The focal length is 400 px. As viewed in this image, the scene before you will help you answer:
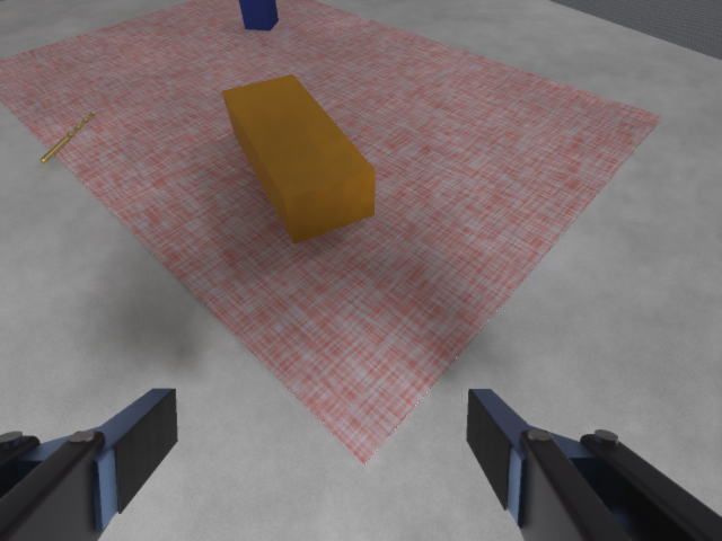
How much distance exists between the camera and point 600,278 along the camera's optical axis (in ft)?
0.595

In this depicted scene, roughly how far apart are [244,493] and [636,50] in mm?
414

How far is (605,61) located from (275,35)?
27.4 cm

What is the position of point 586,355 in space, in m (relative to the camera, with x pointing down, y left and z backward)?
(0.033, -0.088, -0.158)

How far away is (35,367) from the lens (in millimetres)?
158

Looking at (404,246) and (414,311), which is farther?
(404,246)

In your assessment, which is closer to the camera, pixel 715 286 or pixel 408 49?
pixel 715 286

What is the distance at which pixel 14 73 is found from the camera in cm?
31.8

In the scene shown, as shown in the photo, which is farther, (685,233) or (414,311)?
(685,233)

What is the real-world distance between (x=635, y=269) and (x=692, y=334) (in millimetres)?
35

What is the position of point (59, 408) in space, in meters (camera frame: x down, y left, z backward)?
(0.051, 0.111, -0.148)

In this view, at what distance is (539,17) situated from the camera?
37.5cm

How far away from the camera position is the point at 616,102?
0.276m

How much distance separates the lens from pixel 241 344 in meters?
0.163

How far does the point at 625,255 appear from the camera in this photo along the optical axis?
190 mm

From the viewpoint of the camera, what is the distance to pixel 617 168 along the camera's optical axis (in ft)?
0.753

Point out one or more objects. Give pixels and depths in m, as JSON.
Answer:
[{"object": "block", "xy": [300, 157], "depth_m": 0.193}, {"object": "cube", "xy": [258, 14], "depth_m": 0.354}]

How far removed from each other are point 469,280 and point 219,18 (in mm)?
368
